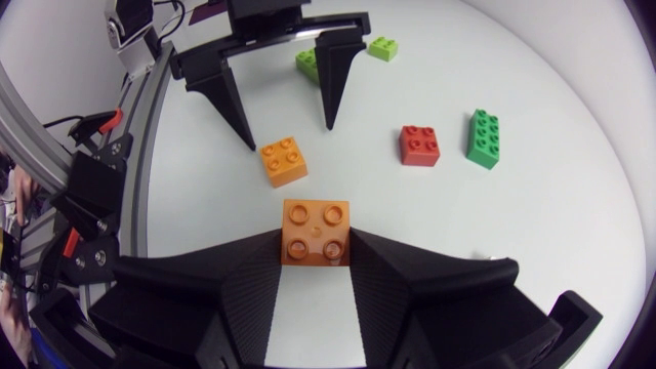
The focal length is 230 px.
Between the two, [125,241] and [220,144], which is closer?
[125,241]

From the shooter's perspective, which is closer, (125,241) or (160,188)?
(125,241)

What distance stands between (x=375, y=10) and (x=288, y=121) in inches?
14.76

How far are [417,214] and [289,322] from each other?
0.129m

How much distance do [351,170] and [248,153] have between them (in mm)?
99

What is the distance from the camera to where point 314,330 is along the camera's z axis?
136 millimetres

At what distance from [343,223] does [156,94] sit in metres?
0.319

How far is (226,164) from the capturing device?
213 millimetres

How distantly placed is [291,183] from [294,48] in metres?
0.232

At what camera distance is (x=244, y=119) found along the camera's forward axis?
0.178m

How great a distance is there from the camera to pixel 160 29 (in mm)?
1882

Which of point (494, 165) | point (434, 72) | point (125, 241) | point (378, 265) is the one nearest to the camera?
point (378, 265)

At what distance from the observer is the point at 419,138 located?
0.628 ft

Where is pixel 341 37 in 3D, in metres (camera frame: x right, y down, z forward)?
(0.017, -0.100, 0.152)

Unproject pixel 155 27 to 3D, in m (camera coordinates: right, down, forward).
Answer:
(-1.905, -1.690, 1.809)

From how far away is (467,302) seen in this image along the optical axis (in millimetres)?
36

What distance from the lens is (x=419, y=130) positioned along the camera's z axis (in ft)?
0.643

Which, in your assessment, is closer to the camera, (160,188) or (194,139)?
(160,188)

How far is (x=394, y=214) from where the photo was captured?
178mm

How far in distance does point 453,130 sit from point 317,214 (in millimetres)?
194

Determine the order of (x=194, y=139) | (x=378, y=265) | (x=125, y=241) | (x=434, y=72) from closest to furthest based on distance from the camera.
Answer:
(x=378, y=265)
(x=125, y=241)
(x=194, y=139)
(x=434, y=72)

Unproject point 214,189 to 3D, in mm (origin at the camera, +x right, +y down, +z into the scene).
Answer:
(-96, 15, 200)

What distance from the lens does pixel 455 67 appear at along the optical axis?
28.5 cm
